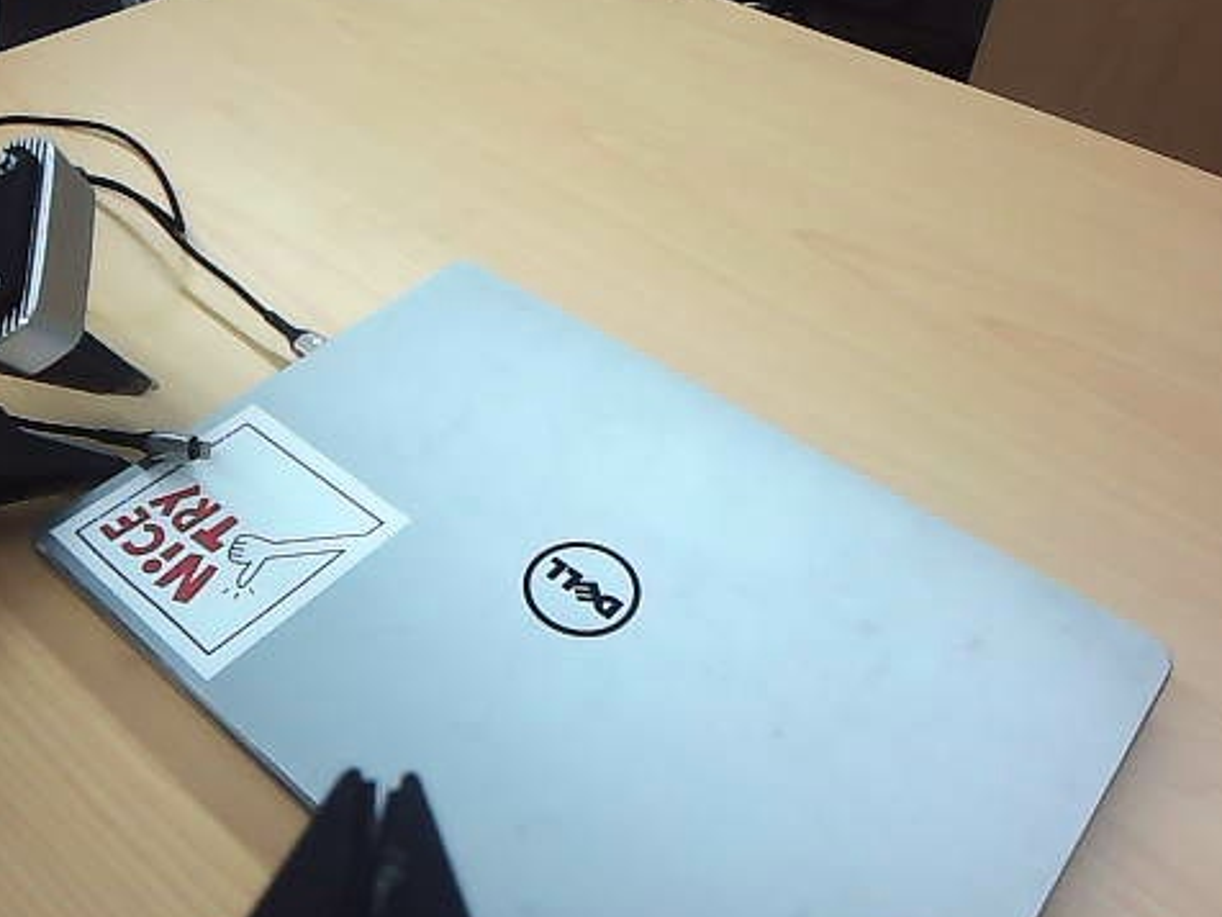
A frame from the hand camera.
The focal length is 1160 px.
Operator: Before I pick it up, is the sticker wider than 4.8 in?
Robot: No.
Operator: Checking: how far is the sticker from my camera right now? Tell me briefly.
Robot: The camera sees the sticker at a depth of 16.3 in.
